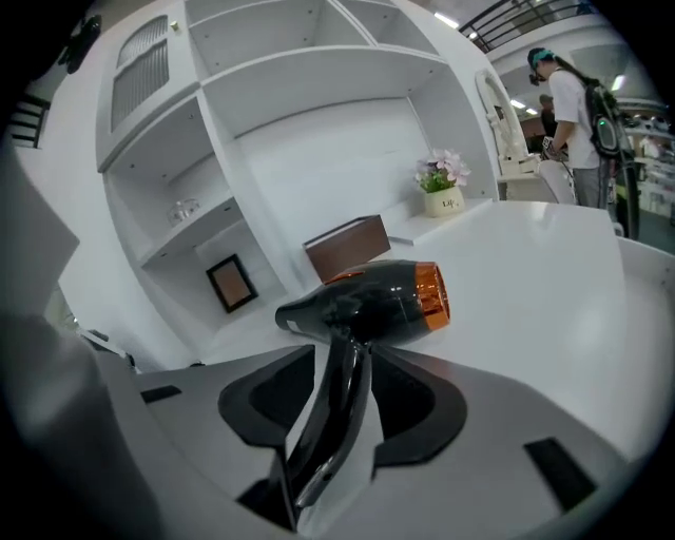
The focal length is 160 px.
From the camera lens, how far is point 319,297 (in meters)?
0.165

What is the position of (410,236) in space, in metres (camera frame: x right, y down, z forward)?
(0.185, -0.086, 0.391)

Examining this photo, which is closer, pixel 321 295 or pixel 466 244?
pixel 321 295

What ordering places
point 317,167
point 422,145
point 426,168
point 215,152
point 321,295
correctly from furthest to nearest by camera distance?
point 422,145
point 317,167
point 426,168
point 215,152
point 321,295

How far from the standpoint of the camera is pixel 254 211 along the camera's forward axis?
0.260 meters

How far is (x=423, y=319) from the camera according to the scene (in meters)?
0.106

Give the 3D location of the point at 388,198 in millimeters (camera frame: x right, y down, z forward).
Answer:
(180, -261, 545)

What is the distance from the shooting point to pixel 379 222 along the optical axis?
1.237ft

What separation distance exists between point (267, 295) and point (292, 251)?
160mm

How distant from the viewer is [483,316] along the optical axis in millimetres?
135

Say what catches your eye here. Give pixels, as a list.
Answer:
- handle (334, 411)

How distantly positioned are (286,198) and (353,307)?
45.0 cm

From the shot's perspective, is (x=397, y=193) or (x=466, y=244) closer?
(x=466, y=244)

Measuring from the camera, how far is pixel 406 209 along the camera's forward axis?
552 millimetres

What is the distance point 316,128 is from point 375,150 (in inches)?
8.63

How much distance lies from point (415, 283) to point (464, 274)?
15.2 cm

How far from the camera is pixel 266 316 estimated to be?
0.333 metres

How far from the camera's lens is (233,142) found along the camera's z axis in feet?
0.977
